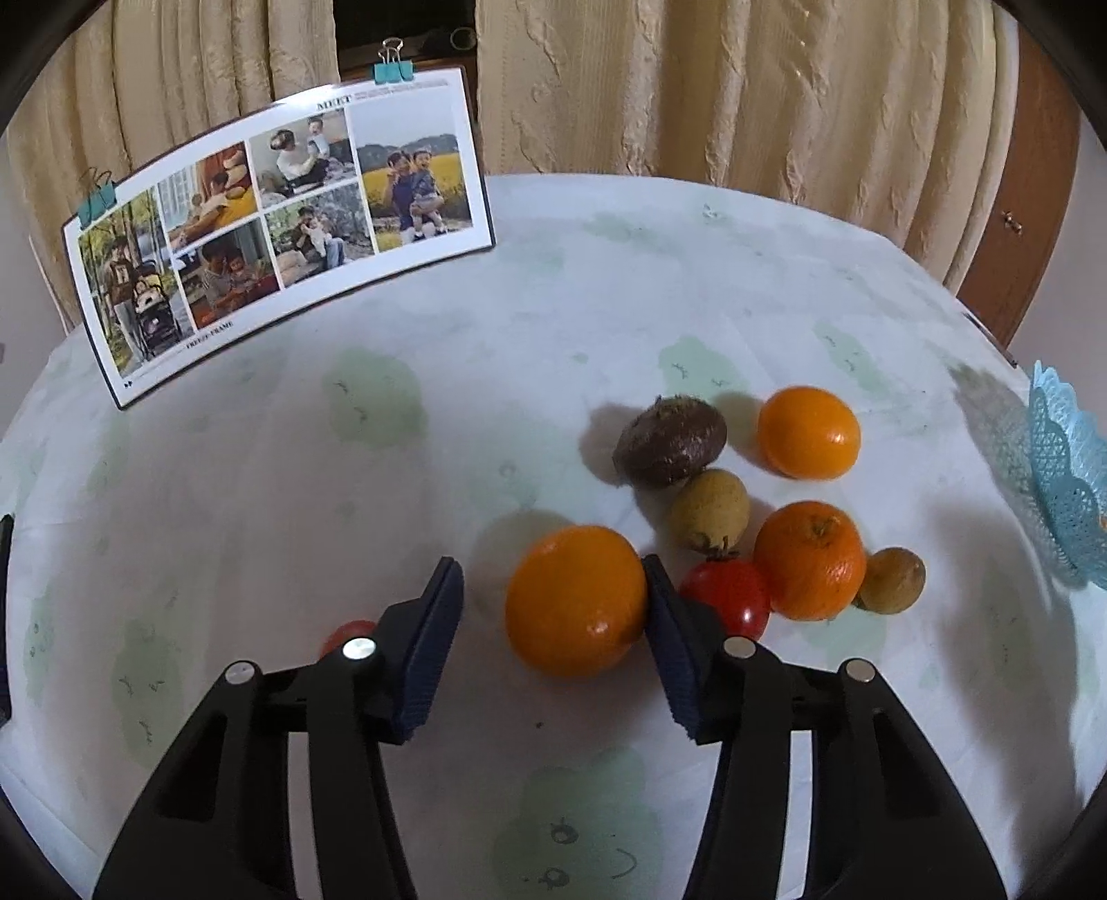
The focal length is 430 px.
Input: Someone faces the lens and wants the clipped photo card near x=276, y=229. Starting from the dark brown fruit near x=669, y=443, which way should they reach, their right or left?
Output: right
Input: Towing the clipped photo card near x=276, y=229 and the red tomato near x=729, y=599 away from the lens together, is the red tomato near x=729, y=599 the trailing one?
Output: yes
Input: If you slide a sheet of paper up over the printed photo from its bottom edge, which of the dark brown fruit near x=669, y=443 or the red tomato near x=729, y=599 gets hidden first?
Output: the red tomato
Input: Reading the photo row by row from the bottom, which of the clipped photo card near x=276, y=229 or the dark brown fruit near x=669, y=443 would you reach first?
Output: the dark brown fruit
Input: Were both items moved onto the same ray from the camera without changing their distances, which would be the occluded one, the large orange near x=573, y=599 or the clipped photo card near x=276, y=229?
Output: the clipped photo card
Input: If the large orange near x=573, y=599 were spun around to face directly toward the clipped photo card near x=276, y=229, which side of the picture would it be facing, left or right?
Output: left
